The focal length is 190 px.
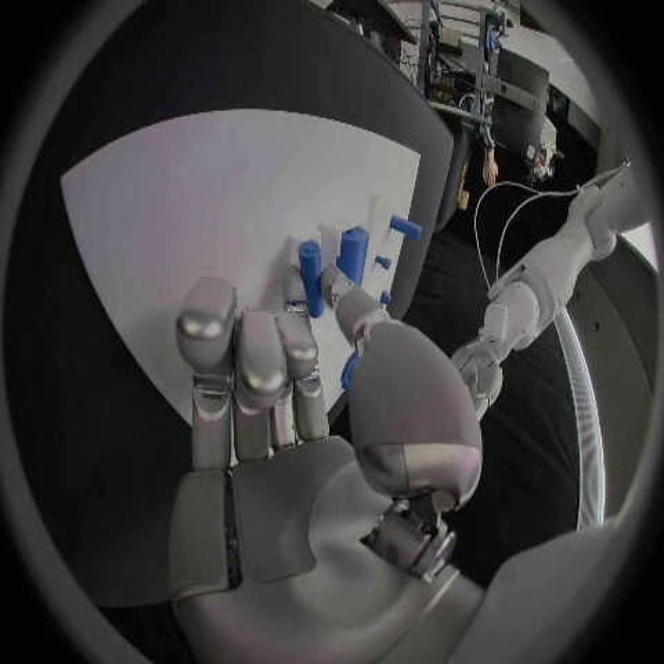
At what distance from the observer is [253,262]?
0.111m

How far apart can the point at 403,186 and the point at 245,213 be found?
0.801 feet

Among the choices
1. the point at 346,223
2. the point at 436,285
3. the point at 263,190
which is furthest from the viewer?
the point at 436,285

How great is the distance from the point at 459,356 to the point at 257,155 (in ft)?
1.234

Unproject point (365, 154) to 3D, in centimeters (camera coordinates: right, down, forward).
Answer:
(3.7, -13.5, 14.4)

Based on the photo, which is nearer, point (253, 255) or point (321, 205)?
point (253, 255)

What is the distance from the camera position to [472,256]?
1994 mm

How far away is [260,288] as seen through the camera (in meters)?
0.124

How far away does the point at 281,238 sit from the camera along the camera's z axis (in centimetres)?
12.0

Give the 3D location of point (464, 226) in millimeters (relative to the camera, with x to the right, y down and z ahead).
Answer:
(2058, -1271, 2174)

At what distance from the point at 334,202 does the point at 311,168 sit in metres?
0.036

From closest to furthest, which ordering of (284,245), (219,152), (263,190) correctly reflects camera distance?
(219,152) < (263,190) < (284,245)

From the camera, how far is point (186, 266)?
77 mm

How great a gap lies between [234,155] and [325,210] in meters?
0.083

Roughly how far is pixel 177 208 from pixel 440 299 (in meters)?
1.703

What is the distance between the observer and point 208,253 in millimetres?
85

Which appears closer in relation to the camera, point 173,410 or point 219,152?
point 219,152

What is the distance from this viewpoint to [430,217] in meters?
0.479

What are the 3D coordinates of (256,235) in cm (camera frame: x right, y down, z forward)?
(-4.3, -4.8, 10.4)

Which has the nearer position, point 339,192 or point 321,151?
point 321,151

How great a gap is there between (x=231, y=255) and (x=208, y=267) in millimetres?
15

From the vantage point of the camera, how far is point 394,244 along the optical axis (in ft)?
0.964

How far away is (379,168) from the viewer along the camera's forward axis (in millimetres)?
169
